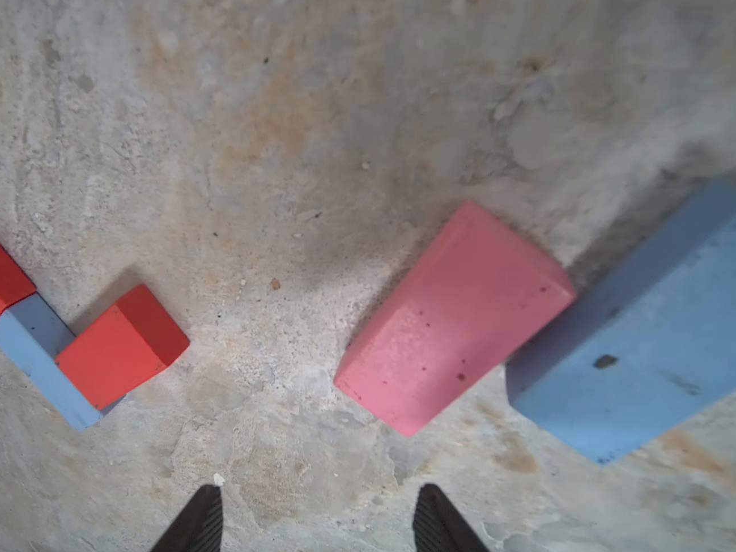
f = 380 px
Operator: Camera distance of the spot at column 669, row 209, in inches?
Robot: It's about 3.6 in away.
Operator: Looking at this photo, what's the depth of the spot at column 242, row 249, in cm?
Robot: Roughly 12.2 cm from the viewpoint.
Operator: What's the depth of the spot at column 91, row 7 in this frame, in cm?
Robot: Roughly 9.8 cm from the viewpoint.
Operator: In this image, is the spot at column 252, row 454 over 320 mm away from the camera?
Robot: no
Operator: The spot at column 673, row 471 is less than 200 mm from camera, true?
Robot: yes
